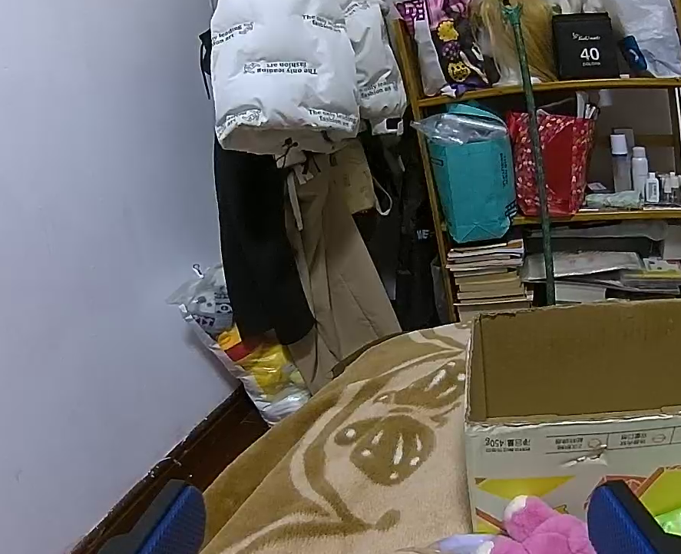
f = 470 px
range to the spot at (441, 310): 50 in.
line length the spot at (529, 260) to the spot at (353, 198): 18 in.
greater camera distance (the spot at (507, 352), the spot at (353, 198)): The spot at (353, 198).
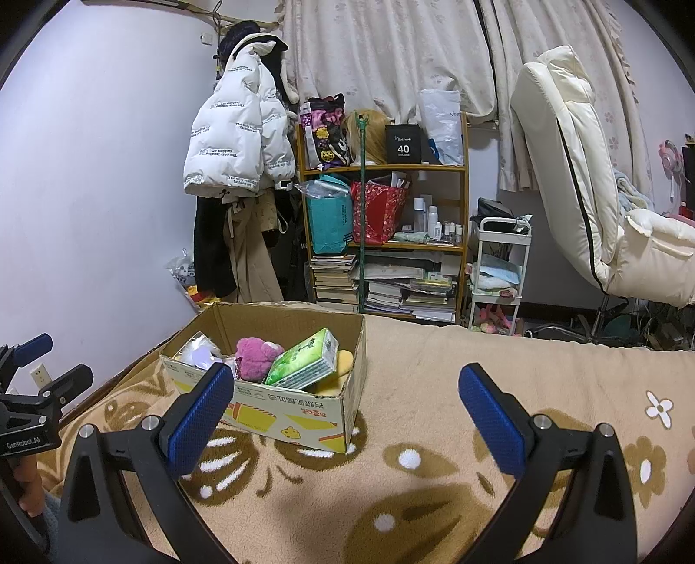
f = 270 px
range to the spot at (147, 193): 36 in.
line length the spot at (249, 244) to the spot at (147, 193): 23 in.
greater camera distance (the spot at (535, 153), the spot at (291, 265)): The spot at (291, 265).
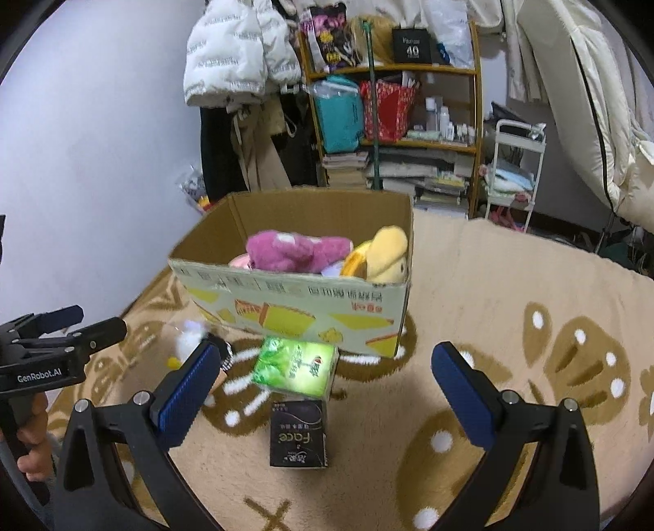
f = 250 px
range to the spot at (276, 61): 27 in.
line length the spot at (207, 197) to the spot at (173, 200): 8 in.
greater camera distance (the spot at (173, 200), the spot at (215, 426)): The spot at (173, 200).
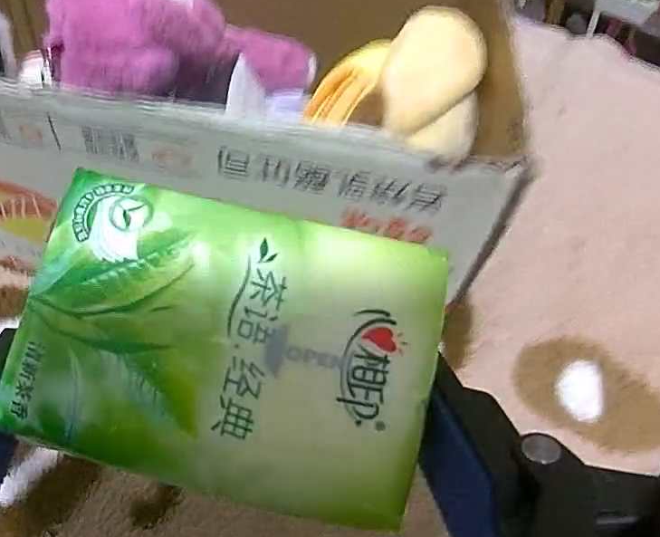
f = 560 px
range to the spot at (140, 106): 5 in.
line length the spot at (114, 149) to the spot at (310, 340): 3 in.
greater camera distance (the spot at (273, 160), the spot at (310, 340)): The spot at (273, 160).
